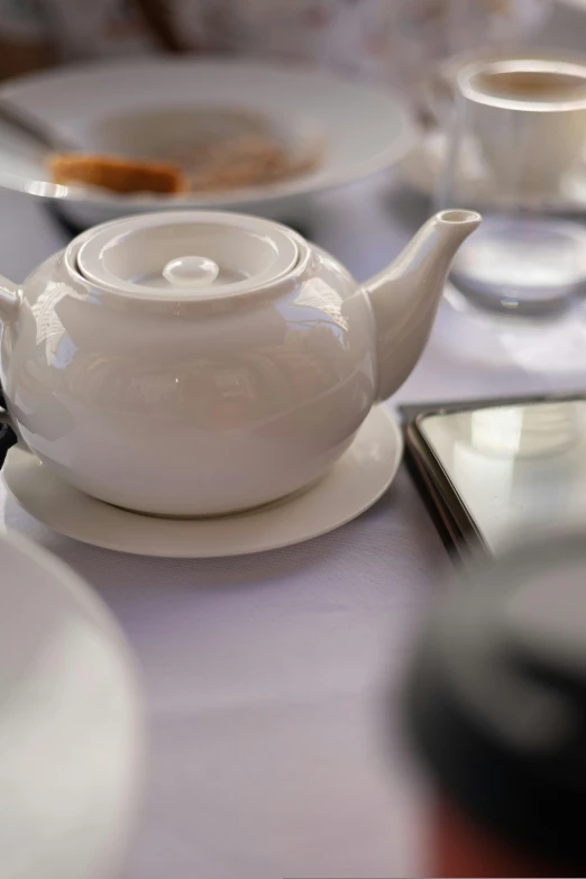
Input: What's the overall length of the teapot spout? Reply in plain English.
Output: I'd guess 7.6 cm.
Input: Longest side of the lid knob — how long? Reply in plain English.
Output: Roughly 2.0 cm at its longest.
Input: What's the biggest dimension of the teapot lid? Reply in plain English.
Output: About 8.3 cm, I think.
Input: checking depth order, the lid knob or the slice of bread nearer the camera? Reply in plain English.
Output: The lid knob is nearer.
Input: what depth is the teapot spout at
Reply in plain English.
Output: 54.4 cm, roughly.
